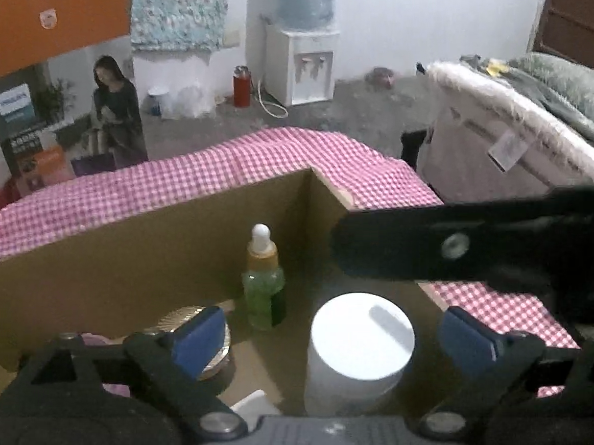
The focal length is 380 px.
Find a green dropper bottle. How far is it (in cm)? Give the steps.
Location: (263, 283)
Edges: (242, 277), (284, 277)
Span in the image = 284 - 242 = 42 px
True span: about 3.2 cm
Depth = focal length * true span / span in the image = 380 * 3.2 / 42 = 29.0 cm
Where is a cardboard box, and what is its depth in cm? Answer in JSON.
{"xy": [125, 247], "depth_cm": 23.6}
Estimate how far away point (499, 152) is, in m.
0.608
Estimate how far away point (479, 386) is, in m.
0.071
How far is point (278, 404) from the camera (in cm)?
25.3
